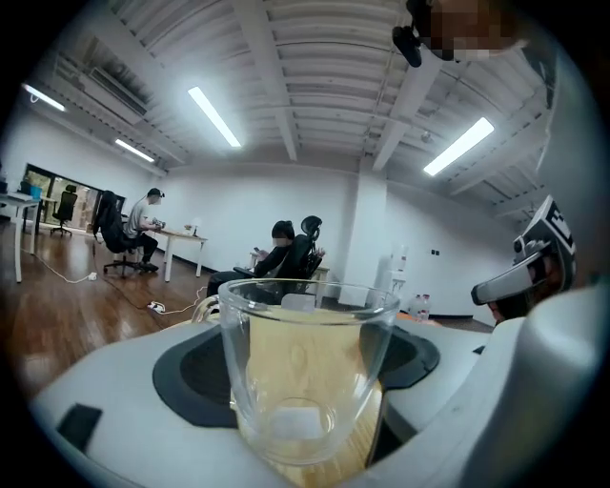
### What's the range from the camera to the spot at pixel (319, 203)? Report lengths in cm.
Roughly 267.0 cm

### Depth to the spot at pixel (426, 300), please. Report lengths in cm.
Roughly 211.9 cm

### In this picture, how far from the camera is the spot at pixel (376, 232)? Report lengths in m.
Roughly 2.376 m

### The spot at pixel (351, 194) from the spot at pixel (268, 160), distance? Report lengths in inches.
Roughly 73.0 in

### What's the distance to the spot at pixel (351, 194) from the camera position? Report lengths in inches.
Roughly 102.8 in

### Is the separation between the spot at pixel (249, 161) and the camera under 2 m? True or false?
False

